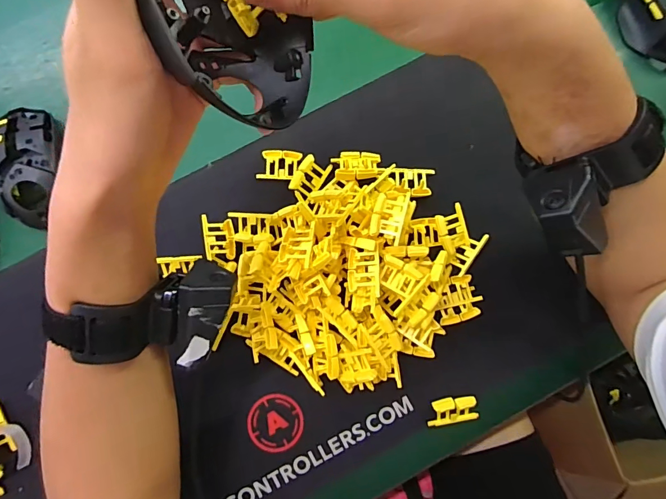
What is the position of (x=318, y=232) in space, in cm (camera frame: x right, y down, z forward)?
(-1.3, -1.5, 34.2)

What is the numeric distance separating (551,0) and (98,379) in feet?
0.959

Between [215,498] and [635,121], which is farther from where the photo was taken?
[215,498]

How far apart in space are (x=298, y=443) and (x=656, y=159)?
12.80 inches

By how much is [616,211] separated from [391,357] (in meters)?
0.192

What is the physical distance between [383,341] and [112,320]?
201mm

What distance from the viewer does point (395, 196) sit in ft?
1.077

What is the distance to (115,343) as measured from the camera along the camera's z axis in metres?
0.219

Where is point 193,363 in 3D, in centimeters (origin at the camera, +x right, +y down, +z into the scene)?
(-9.1, 7.4, 26.1)

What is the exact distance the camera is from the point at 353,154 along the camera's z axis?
0.367 m

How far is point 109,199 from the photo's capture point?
0.606 ft

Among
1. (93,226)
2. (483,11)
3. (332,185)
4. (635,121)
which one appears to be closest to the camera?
(483,11)

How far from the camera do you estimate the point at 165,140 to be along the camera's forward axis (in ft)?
0.625

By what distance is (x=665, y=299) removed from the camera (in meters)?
0.258

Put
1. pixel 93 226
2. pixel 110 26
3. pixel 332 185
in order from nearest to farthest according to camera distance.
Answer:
pixel 110 26
pixel 93 226
pixel 332 185

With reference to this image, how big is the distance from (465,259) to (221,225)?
217 millimetres

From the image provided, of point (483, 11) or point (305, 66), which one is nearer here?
point (483, 11)

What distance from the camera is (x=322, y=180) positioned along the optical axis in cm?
36.6

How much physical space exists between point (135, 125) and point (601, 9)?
0.486 metres

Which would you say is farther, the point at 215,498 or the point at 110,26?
the point at 215,498

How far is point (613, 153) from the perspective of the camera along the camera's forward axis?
0.220 metres

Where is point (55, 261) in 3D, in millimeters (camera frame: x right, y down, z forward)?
(-138, 6, 199)

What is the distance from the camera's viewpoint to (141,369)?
248 millimetres
